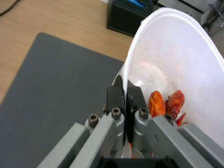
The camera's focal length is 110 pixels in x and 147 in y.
Does the surface at (23,116) lie farther from the camera than the bowl @ (181,58)? Answer yes or no.
Answer: yes
does the surface at (98,75) exceed 0.2 meters in distance from the camera
Answer yes or no.
Answer: yes
what depth is the surface at (31,72) at
(in metres)
Answer: approximately 0.319 meters
distance the surface at (115,68) and the bowl @ (181,58)
(in metres)
Answer: approximately 0.235 meters
Does the surface at (115,68) appear deeper in the image than the surface at (76,106)? Answer yes or no.
Answer: yes
